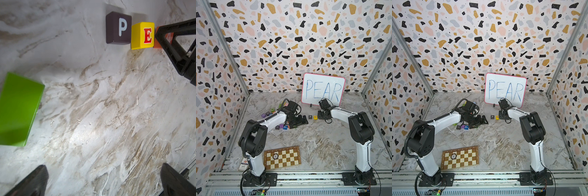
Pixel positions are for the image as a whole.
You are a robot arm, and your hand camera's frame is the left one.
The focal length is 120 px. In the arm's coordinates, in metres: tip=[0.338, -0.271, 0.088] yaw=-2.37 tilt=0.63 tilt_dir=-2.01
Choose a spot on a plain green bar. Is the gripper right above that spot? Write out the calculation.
Plain green bar: at (15, 109)
Where the gripper would land: (72, 132)
Error right in the picture ≈ -0.053 m
Error up in the picture ≈ 0.043 m
Picture right, in the arm's axes = (cos(yaw), sin(yaw)) = (cos(-2.37), sin(-2.37)) = (-0.717, -0.697)
Picture up, in the arm's axes = (-sin(yaw), cos(yaw)) = (0.697, -0.717)
Move = error right × picture right + error up × picture up = -0.053 × (-0.717, -0.697) + 0.043 × (0.697, -0.717) = (0.068, 0.006) m
Target = tip + move = (0.338, -0.271) + (0.068, 0.006) = (0.406, -0.265) m
Length of the move = √(0.068² + 0.006²) = 0.068 m
Lined up (within 0.02 m)? 0.068 ≥ 0.02, so no
